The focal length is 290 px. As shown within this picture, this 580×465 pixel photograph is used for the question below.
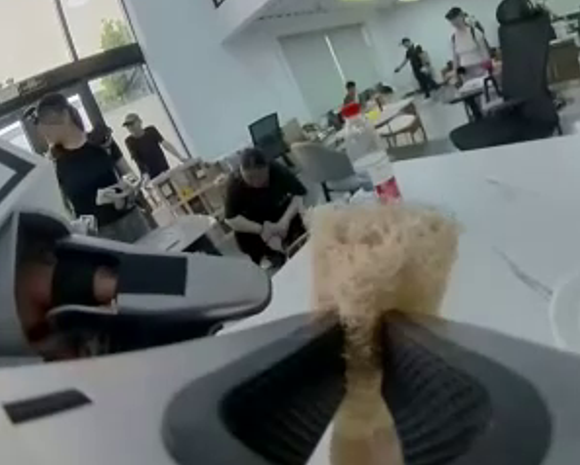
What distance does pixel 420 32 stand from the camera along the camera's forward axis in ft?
15.406

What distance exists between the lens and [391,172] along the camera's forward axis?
0.460 metres

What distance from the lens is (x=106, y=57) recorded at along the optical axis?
3356mm

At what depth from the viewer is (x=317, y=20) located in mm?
4616

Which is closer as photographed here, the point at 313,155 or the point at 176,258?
the point at 176,258

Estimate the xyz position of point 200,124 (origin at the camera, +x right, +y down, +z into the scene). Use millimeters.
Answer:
(-1315, -1466, 4029)

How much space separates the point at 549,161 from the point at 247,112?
4.486m

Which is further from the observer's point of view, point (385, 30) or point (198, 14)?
point (385, 30)

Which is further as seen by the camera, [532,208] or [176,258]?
[532,208]

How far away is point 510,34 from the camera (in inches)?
42.29

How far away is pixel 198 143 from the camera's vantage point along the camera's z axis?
13.349 ft

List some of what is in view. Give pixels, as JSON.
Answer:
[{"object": "pale fibre scrubber", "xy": [379, 254]}]

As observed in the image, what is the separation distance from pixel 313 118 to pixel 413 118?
124.11 inches

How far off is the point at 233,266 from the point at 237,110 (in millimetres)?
4576

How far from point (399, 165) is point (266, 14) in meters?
4.536

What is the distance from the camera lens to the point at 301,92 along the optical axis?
15.864 ft

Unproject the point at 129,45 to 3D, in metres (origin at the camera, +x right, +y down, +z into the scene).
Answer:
(-2.354, -2.384, 3.485)

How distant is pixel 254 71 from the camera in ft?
14.167
